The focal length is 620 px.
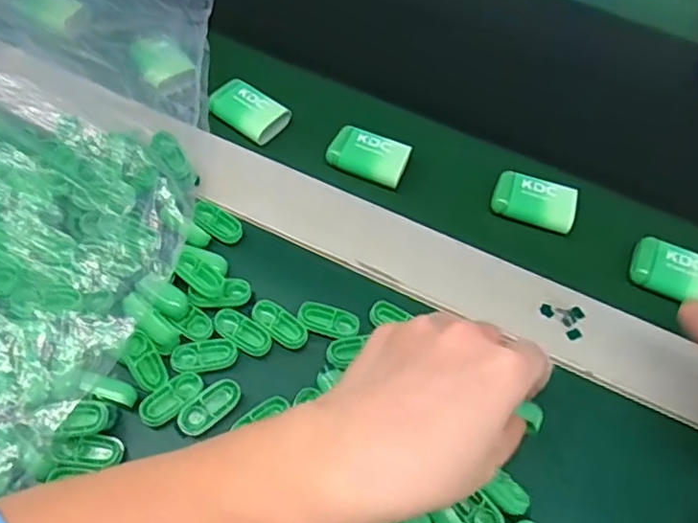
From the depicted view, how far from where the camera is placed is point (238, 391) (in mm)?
317

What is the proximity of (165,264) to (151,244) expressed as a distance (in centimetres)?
1.3

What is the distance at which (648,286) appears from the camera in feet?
1.276

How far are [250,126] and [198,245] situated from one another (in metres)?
0.100

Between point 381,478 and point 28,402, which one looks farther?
point 28,402

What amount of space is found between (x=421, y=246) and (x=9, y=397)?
0.238m

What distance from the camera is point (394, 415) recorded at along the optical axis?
0.777 feet

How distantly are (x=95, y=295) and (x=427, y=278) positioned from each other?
18.7 centimetres

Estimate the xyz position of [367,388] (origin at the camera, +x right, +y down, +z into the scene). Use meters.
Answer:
(0.007, 0.051, 0.252)

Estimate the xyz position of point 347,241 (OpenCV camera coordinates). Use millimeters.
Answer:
(-1, -12, 385)

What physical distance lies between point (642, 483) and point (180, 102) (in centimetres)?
35.9

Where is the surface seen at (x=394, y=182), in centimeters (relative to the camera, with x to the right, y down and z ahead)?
(3.0, -5.2, 40.8)

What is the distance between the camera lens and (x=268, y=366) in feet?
1.092

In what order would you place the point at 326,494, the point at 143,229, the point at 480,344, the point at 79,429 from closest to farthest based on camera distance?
the point at 326,494
the point at 480,344
the point at 79,429
the point at 143,229

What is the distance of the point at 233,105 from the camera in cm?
42.0

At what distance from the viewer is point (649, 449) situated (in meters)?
0.337

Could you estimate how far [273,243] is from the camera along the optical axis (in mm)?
375

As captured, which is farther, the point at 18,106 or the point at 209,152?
the point at 209,152

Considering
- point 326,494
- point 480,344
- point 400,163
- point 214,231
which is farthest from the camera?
point 400,163

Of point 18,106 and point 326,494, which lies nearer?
point 326,494

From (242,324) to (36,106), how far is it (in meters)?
0.154

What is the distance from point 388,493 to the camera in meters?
0.233

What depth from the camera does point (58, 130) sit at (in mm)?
307
